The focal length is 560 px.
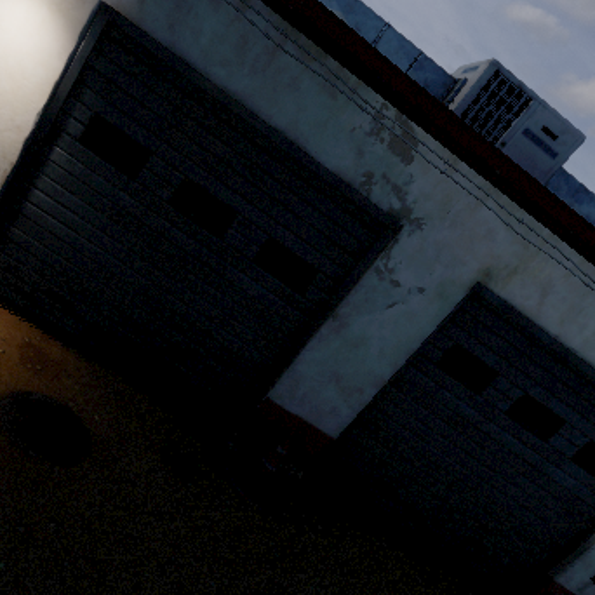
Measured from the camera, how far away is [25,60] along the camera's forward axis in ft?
16.7

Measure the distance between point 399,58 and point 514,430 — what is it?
4525mm

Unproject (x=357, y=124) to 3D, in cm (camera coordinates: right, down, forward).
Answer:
(52, -163, 563)

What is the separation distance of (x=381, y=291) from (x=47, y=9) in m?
4.24

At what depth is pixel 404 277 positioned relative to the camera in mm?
6142

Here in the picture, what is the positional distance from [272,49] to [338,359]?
3219 millimetres

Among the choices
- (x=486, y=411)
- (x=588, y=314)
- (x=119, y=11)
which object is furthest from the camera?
(x=486, y=411)

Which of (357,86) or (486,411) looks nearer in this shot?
(357,86)

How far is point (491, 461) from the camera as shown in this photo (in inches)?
282

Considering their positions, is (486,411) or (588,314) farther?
(486,411)

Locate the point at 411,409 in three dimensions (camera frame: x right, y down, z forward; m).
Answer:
(1.30, 1.36, 6.82)

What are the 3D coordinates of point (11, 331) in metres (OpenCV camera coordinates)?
(-3.08, 0.37, 5.57)

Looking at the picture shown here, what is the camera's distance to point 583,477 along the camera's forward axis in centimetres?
734

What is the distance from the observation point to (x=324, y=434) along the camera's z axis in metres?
6.62

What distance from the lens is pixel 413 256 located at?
20.0ft

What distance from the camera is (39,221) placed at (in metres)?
5.69

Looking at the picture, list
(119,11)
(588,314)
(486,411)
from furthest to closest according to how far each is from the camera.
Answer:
(486,411) > (588,314) > (119,11)

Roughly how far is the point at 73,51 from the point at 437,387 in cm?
526

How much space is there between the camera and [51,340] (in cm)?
598

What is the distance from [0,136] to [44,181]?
582mm

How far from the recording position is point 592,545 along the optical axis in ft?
24.6

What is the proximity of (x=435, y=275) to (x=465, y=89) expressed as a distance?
215cm
